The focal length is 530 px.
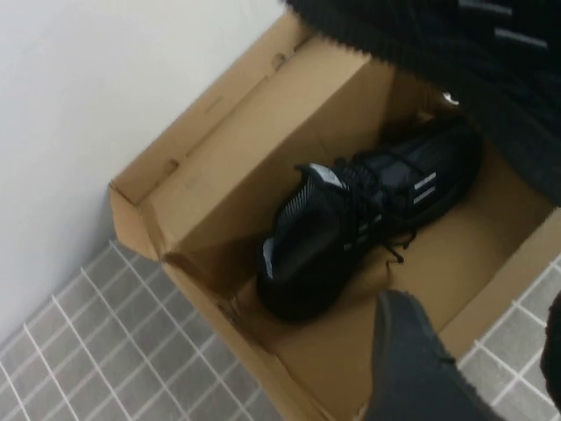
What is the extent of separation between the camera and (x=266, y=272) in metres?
0.453

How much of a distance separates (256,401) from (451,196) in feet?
0.890

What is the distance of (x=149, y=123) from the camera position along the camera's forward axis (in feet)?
2.061

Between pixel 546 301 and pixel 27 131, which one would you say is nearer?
pixel 546 301

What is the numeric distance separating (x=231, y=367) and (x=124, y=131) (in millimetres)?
292

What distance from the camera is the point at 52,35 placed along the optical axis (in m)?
0.504

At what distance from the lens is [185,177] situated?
0.589 m

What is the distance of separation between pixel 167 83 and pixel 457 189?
342mm

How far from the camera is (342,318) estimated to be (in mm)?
516

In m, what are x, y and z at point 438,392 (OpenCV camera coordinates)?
(0.022, 0.023, 0.072)

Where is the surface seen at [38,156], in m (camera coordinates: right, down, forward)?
(-0.250, -0.069, 0.561)

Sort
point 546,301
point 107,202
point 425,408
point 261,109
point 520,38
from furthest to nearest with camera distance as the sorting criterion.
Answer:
point 107,202 > point 261,109 > point 520,38 > point 546,301 > point 425,408

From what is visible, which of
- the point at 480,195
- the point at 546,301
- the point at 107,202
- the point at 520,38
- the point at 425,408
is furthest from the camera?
the point at 107,202

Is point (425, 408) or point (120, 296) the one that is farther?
point (120, 296)

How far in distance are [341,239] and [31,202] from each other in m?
0.346

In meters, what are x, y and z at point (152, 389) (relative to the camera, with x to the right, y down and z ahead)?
(-0.130, 0.176, 0.562)

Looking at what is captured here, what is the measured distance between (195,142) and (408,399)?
615 millimetres

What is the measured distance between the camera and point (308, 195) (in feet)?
1.629

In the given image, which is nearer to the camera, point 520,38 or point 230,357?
point 520,38

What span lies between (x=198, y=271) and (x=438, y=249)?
9.08 inches

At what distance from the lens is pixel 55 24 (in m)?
0.501

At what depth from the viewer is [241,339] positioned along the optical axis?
1.369 ft

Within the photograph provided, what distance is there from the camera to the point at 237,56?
2.157 feet
